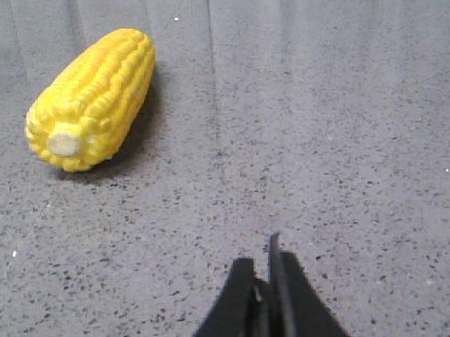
### How far do I need to slide sideways to line up with the corn in centimetres?
left by 9.4

### Determine the axial distance between the fingertips and the corn. I need it in centimetres. Digits only.
15.8

